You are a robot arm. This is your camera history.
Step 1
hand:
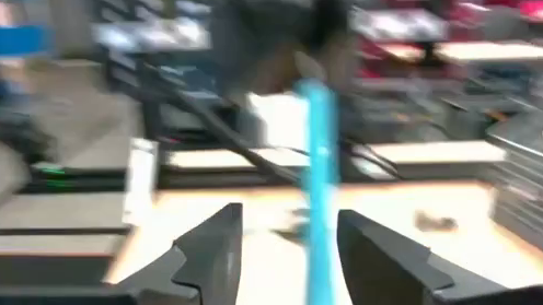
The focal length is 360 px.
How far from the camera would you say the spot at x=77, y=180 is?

0.67 m

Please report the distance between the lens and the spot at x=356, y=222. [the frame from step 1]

0.09 m

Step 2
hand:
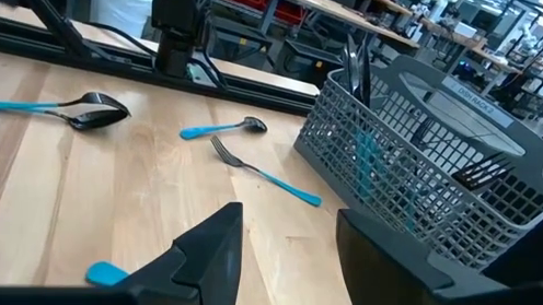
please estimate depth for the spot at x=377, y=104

0.55 m

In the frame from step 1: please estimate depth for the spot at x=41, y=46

3.44 m

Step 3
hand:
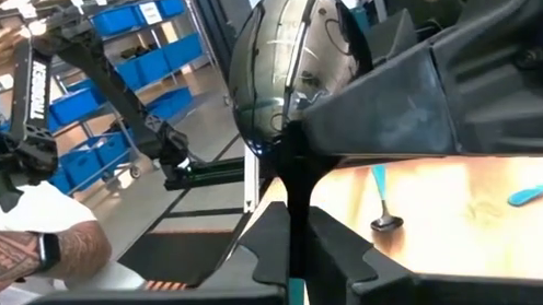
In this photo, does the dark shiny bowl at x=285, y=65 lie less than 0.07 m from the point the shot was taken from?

nope

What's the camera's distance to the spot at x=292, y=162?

0.10 m

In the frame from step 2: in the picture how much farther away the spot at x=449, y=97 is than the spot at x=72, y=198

0.15 m

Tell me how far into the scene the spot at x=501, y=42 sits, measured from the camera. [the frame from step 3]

0.10 m

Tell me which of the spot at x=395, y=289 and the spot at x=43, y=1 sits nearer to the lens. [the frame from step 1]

the spot at x=395, y=289

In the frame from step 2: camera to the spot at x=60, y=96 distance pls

0.44 m

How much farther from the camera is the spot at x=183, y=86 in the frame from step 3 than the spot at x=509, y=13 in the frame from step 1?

0.72 m

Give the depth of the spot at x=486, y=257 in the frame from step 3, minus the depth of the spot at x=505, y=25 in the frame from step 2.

-4.48 m

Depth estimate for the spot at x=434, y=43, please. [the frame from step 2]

3.64 m

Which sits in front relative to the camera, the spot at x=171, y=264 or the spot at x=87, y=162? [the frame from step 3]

the spot at x=171, y=264

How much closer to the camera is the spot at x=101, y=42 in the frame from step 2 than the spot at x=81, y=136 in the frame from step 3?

2.92 m

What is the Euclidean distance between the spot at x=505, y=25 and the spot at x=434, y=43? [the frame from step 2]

2.01 m

